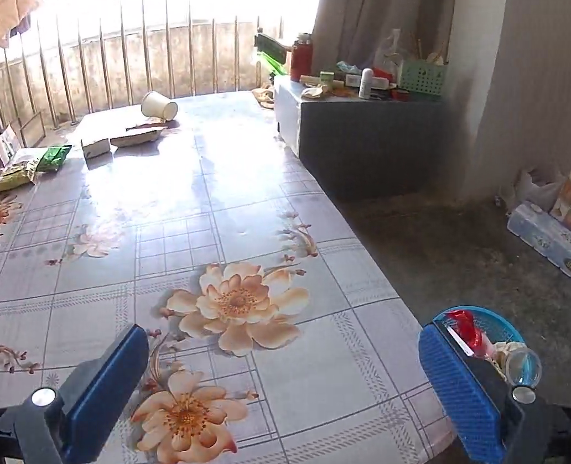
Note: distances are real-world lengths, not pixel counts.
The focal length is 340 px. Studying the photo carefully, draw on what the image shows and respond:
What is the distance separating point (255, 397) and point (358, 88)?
3.625ft

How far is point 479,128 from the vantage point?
42.88 inches

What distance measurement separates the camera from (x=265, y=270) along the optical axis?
0.346 m

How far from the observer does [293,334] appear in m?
0.286

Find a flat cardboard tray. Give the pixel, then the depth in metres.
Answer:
(136, 136), 0.568 metres

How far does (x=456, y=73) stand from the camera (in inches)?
44.22

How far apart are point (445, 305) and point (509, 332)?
321 mm

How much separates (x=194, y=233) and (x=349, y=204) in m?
0.941

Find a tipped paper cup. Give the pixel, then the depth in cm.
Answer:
[159, 105], 76.3 cm

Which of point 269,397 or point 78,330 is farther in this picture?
point 78,330

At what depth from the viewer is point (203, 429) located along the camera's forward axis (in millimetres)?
217

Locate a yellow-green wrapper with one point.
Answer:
(17, 175)

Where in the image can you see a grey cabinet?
[366,141]

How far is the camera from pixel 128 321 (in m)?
0.289

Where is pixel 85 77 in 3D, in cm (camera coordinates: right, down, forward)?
(-130.1, -101.0, 177.1)

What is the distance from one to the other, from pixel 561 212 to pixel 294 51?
1.262m

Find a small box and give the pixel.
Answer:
(96,147)

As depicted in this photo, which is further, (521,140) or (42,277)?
(521,140)

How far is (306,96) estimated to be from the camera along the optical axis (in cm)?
101.2

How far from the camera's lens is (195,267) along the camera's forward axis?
348mm

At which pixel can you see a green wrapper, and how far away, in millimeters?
[55,155], 516 millimeters

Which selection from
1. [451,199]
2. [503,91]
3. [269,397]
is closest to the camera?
[269,397]

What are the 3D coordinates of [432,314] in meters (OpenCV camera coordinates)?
(0.411, 0.229, 0.868)
